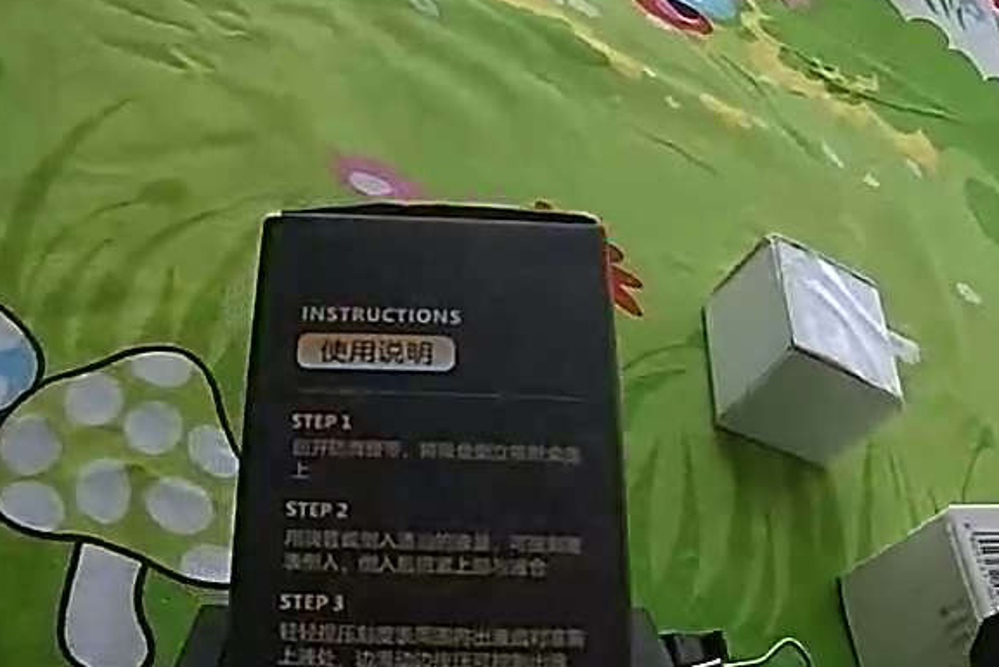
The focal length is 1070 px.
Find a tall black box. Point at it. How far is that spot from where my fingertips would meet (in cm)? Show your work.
Where the fingertips would meet: at (415, 633), depth ≈ 13.1 cm
Tall black box: at (430, 614), depth ≈ 9.7 cm
Ahead = object depth - fingertip depth = 9.7 - 13.1 = -3.4 cm
Right of the fingertips ≈ 0.1 cm
Down from the fingertips ≈ -1.1 cm
Distance = sqrt(ahead^2 + right^2 + down^2) = sqrt((-3.4)^2 + 0.1^2 + (-1.1)^2) = 3.6 cm
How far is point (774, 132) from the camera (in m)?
0.379
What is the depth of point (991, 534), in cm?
22.9
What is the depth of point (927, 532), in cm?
23.2
